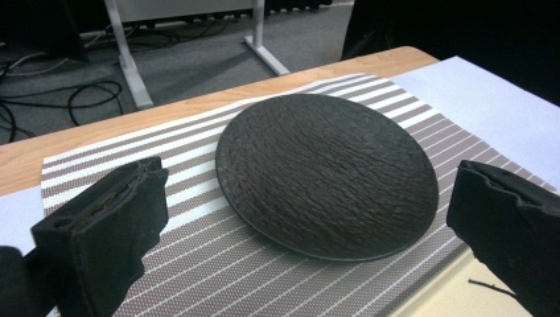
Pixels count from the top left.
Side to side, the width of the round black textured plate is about 0.199 meters.
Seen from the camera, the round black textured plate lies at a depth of 0.280 meters.
